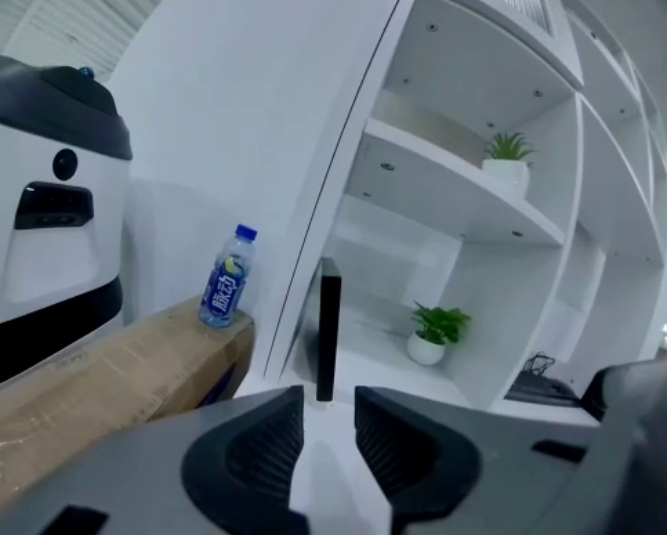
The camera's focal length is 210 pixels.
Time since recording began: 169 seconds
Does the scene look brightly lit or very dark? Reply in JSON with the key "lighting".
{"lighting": "brightly lit"}
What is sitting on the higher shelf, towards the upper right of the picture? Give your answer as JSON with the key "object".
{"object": "green plant in a white pot"}
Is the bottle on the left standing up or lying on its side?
The bottle is standing up.
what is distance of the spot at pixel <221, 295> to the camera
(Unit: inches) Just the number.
15.1
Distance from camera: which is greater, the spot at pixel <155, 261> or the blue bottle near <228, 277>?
spot at pixel <155, 261>
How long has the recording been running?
169 seconds
